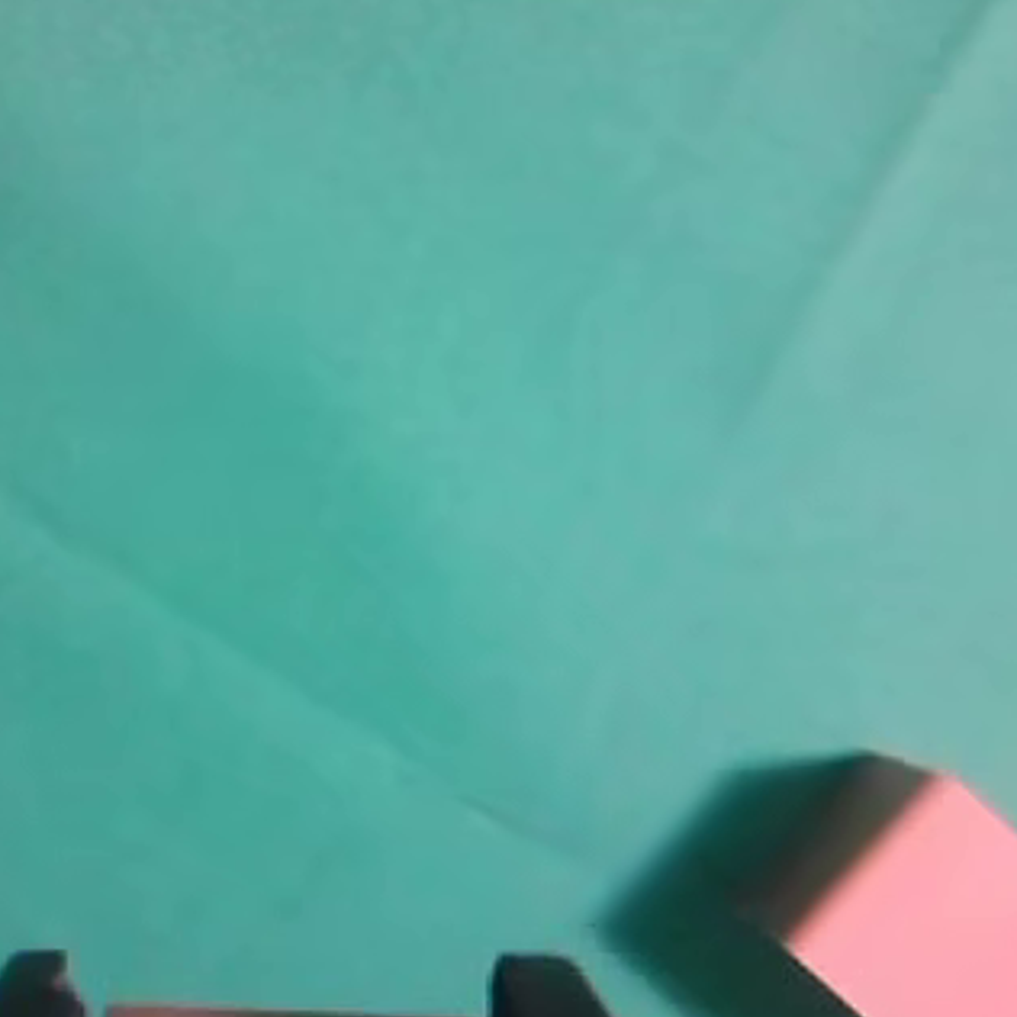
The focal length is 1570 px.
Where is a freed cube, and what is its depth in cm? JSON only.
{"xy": [918, 905], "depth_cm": 20.3}
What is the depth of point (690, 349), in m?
0.232
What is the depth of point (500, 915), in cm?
23.4
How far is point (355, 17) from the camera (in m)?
0.237
